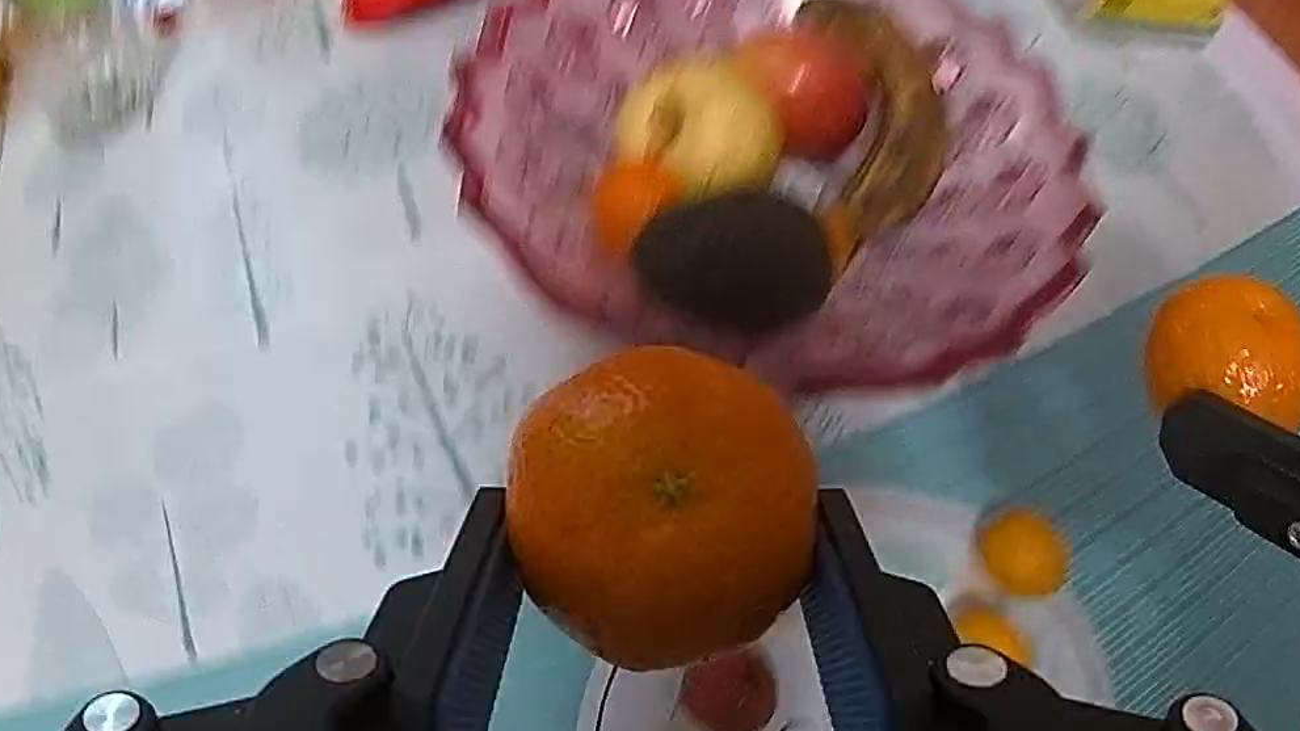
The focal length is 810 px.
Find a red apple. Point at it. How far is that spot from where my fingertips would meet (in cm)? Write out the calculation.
Where the fingertips would meet: pixel (646, 519), depth ~ 13.1 cm
Red apple: pixel (817, 91), depth ~ 33.9 cm
Forward = object depth - fingertip depth = 33.9 - 13.1 = 20.8 cm
Right of the fingertips ~ 7.4 cm
Down from the fingertips ~ -13.0 cm
Straight-line distance = sqrt(forward**2 + right**2 + down**2) = sqrt(20.8**2 + 7.4**2 + (-13.0)**2) = 25.6 cm
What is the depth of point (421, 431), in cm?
30.5
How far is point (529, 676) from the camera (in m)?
0.26
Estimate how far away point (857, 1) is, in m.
0.37
